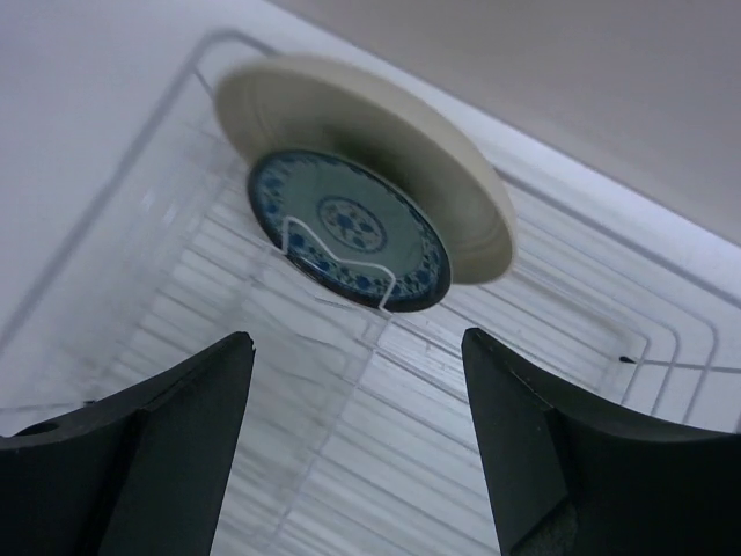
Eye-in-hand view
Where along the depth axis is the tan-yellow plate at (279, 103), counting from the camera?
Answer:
0.245m.
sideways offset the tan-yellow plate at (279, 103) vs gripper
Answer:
Left 0.044m.
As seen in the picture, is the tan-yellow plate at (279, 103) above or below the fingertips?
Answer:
Above.
